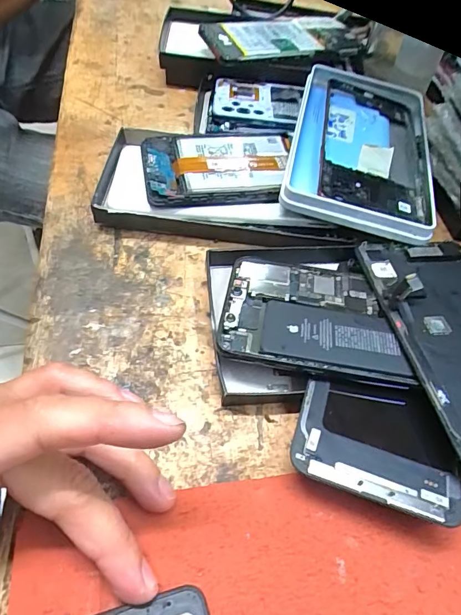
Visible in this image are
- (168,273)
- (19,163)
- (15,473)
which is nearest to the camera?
(15,473)

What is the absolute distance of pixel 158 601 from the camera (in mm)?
164

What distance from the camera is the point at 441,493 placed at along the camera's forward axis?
181 mm

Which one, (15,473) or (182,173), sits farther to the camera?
(182,173)

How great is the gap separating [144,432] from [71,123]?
29.7 centimetres

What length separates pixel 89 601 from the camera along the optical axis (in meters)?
0.166

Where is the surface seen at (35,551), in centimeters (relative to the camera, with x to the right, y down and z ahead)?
(-7.8, 9.7, 17.1)

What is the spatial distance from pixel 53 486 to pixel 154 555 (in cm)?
5.4

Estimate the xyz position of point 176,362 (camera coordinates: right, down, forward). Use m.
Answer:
(-0.029, 0.030, 0.235)

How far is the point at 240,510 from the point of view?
7.46 inches

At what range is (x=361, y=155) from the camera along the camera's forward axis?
310 millimetres

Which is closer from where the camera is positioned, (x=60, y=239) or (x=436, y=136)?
(x=60, y=239)

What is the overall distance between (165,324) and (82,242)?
83 millimetres

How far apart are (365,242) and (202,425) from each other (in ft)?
0.497

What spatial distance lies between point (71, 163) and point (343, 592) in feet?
1.023

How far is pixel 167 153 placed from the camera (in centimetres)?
30.3

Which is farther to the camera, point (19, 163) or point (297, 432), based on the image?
point (19, 163)

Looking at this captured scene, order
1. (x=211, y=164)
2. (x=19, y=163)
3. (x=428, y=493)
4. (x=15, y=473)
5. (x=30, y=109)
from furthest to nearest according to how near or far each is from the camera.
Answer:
(x=30, y=109)
(x=19, y=163)
(x=211, y=164)
(x=428, y=493)
(x=15, y=473)

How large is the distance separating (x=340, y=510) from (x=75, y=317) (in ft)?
0.555

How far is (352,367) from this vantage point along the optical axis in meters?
0.214

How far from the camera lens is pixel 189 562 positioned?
17.6 cm

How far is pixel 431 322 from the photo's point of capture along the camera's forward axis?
0.231m

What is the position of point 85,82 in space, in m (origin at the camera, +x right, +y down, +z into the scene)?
(-0.129, -0.199, 0.381)
